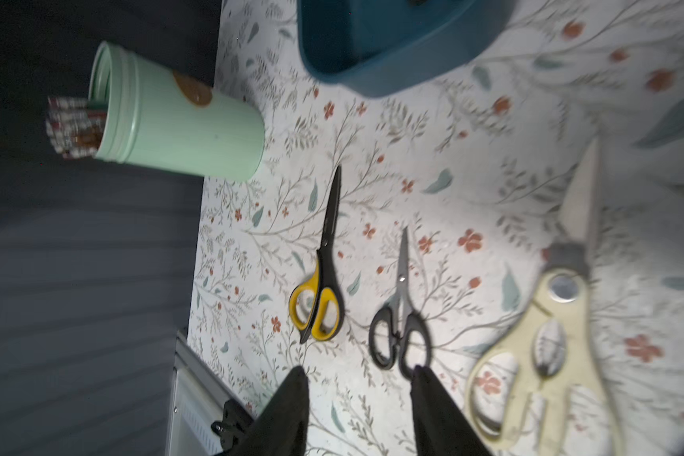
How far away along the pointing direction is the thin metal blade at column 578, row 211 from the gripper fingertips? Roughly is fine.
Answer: 4 in
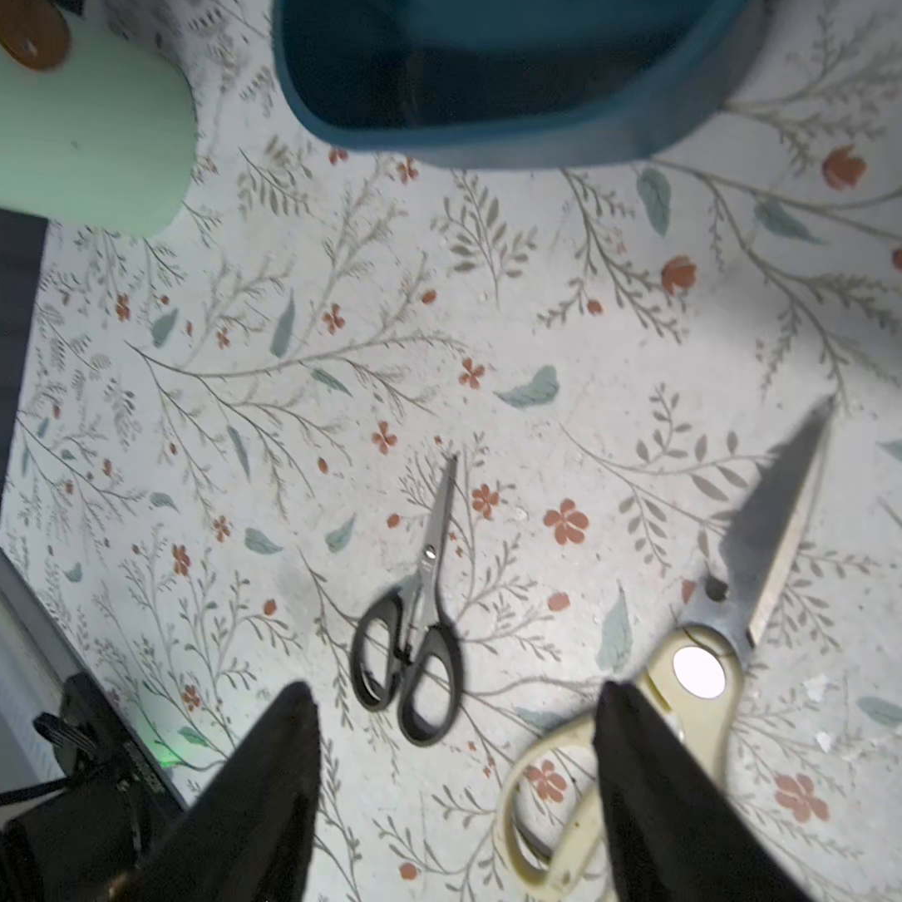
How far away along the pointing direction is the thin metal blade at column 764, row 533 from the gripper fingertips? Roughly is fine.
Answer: 3 in
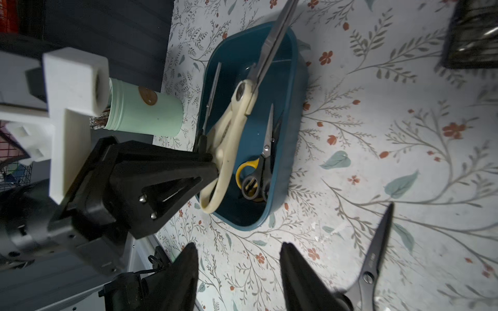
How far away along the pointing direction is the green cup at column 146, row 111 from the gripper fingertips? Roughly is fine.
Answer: 13 in
